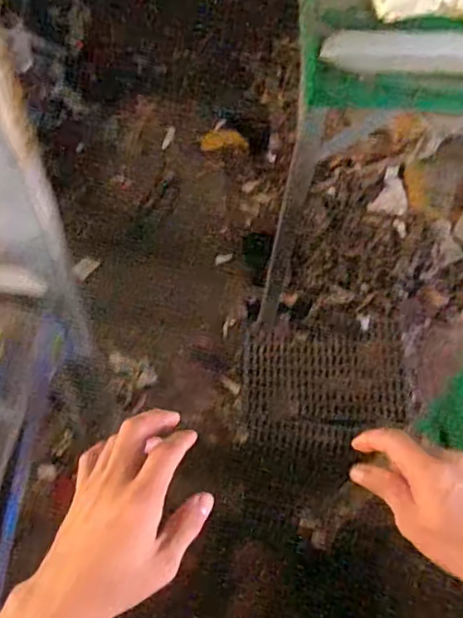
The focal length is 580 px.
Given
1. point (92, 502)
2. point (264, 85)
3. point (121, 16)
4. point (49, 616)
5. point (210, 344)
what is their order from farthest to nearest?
point (121, 16)
point (264, 85)
point (210, 344)
point (92, 502)
point (49, 616)

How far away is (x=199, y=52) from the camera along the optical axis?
2348 millimetres

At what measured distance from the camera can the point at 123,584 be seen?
0.348 meters

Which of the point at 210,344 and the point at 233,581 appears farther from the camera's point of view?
the point at 210,344

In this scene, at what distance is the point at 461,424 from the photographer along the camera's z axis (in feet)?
2.332

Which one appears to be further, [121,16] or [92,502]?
[121,16]

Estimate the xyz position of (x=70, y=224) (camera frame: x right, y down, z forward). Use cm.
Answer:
(-54.5, -27.7, 191.3)

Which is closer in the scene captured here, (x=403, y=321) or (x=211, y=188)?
(x=403, y=321)

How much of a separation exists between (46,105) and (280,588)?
63.12 inches

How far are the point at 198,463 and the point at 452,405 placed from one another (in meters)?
0.894

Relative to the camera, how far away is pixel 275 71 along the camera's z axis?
206.6 centimetres

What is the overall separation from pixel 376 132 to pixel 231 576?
1299mm

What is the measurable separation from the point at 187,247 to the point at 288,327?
1.510 ft

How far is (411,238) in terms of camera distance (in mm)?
1672

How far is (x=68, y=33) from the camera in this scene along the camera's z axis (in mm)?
2193

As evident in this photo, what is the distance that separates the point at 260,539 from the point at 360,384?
0.491 meters

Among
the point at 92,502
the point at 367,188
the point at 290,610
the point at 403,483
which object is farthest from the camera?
the point at 367,188

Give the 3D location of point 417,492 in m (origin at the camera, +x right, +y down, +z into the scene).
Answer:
(0.135, 0.135, 0.431)

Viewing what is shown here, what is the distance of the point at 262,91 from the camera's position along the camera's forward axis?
2.066m

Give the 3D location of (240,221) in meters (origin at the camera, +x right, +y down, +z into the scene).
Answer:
(0.020, -0.282, 1.948)

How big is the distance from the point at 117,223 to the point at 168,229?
0.178m

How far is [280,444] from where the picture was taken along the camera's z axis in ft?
4.995

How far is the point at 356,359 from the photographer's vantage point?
160.6cm
